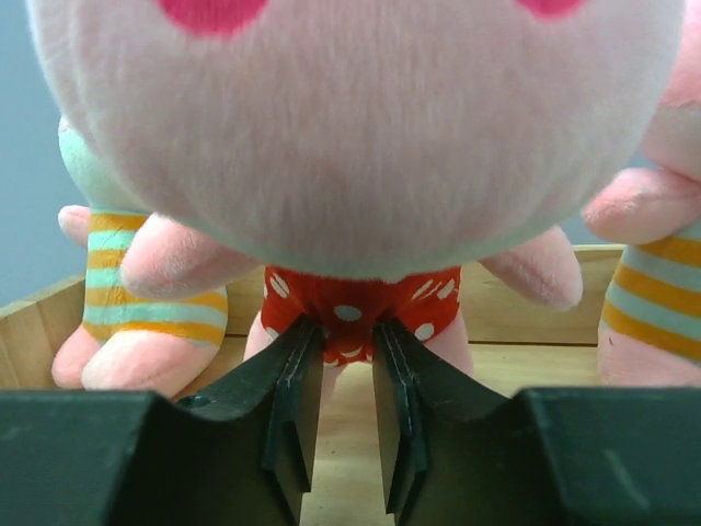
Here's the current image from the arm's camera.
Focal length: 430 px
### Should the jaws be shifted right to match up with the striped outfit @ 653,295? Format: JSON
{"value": true}

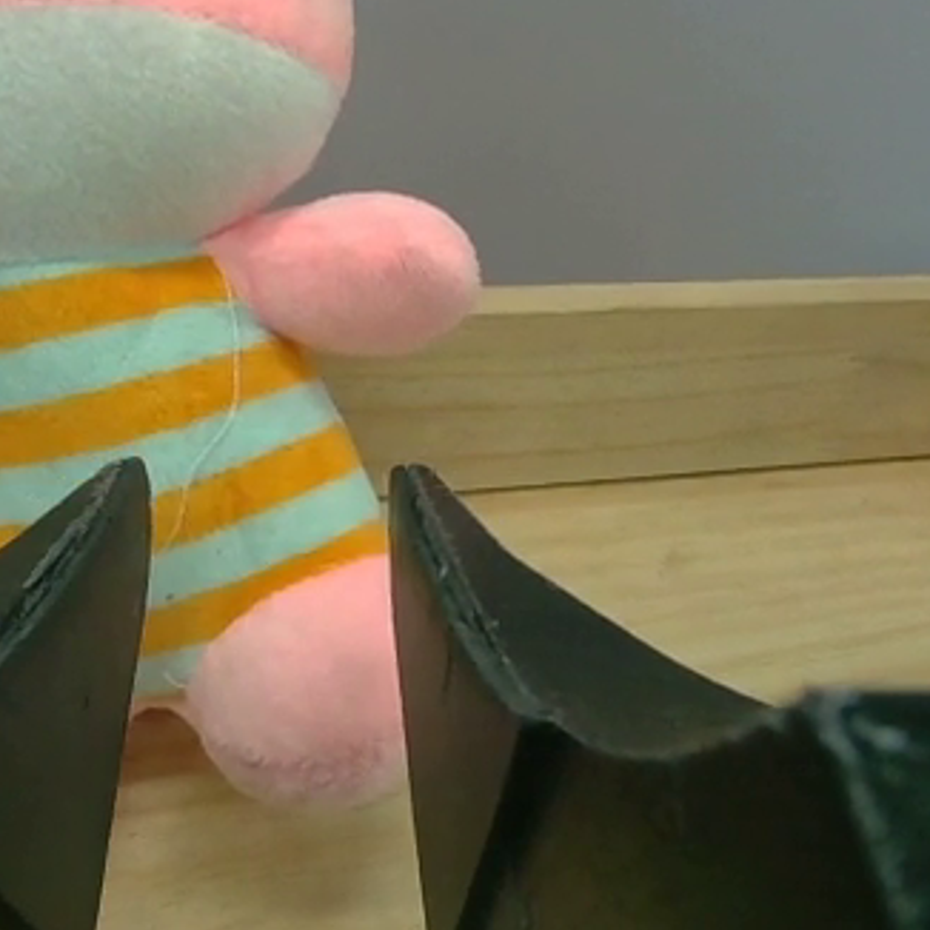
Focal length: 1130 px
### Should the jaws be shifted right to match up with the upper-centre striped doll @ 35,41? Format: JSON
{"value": false}

